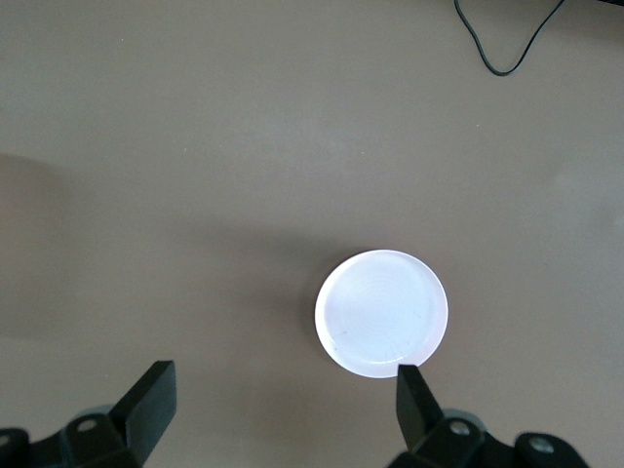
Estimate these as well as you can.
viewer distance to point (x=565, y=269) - 21 in.
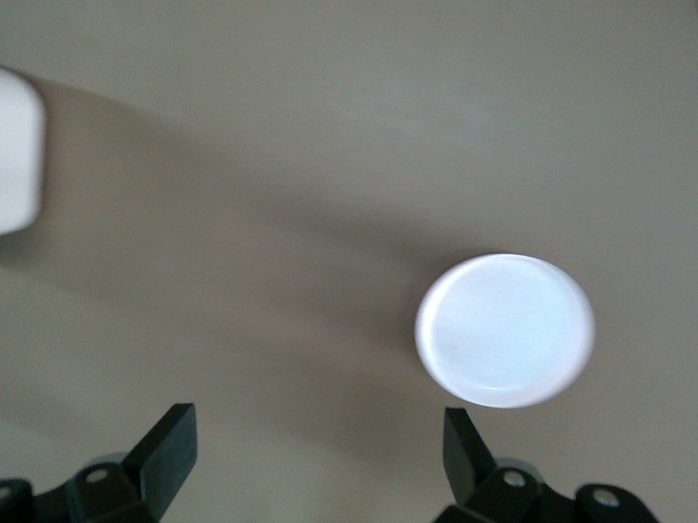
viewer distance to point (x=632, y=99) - 17 in.
